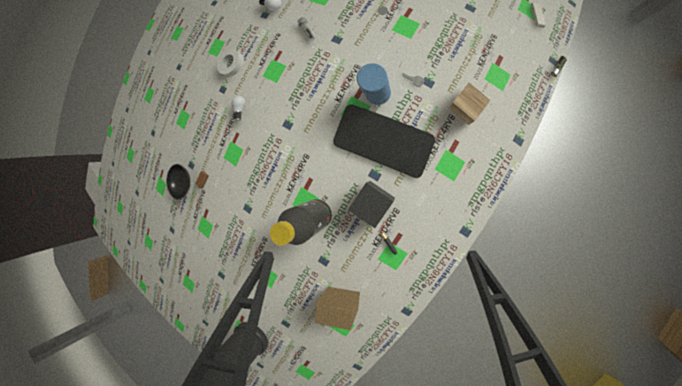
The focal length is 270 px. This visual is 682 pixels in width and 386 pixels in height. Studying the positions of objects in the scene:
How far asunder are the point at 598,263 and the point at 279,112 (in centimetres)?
178.5

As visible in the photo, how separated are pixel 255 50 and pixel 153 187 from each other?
17.19 inches

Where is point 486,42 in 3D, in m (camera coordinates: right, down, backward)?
(0.256, -0.268, -0.367)

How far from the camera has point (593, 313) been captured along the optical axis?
999 mm

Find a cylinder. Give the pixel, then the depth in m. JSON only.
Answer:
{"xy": [374, 83], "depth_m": 0.344}

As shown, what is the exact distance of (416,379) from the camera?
1324 millimetres

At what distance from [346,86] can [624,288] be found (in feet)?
6.74

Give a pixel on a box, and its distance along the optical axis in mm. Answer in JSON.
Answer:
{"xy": [337, 308], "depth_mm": 406}

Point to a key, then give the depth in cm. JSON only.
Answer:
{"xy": [415, 80], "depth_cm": 40.5}

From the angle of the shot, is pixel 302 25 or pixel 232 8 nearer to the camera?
pixel 302 25

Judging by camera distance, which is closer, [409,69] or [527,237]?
[409,69]

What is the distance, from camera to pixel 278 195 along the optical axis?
0.49 m

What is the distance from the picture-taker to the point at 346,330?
1.593 ft

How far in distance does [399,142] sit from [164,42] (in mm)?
682

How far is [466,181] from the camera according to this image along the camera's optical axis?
40.5 cm

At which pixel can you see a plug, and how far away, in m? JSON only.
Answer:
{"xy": [389, 244], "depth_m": 0.438}

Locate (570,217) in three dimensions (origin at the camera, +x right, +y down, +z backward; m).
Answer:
(1.211, 0.122, -1.028)

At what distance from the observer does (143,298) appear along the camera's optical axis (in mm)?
1895

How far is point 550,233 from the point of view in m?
1.07

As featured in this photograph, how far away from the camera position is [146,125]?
573mm

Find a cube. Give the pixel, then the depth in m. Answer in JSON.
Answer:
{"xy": [371, 204], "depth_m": 0.396}

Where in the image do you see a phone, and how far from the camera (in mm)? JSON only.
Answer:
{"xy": [384, 140], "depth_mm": 424}
